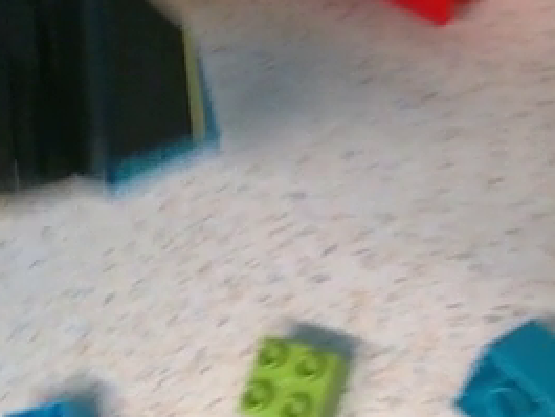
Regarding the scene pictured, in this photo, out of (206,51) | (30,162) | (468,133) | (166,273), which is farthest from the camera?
(206,51)

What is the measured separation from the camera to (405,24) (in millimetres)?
357

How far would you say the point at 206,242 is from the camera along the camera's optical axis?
0.357m

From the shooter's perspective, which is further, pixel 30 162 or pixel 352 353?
pixel 352 353

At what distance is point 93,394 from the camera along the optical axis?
35.2 centimetres

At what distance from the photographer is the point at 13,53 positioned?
7.23 inches

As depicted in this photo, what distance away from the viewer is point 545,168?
309 millimetres

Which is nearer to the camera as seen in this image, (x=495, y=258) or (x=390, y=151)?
(x=495, y=258)

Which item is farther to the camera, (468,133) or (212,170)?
(212,170)

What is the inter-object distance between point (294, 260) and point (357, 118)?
2.63 inches

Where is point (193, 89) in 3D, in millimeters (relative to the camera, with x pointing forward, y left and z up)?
(228, 23, 33)

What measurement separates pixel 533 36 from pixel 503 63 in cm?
1.6

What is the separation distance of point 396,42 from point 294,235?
95mm

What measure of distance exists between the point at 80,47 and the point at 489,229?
0.175 metres

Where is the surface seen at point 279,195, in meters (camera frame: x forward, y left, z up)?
(0.351, -0.001, 0.005)

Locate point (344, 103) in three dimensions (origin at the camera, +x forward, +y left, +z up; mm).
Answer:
(355, -29, 45)

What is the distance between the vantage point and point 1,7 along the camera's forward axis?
184mm

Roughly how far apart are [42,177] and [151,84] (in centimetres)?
4.0

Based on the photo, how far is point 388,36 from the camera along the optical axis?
1.176 feet

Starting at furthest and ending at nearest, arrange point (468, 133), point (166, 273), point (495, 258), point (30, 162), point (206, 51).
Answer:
1. point (206, 51)
2. point (166, 273)
3. point (468, 133)
4. point (495, 258)
5. point (30, 162)

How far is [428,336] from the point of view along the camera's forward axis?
304mm

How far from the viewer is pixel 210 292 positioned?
348 mm

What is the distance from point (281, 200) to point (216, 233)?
32 millimetres
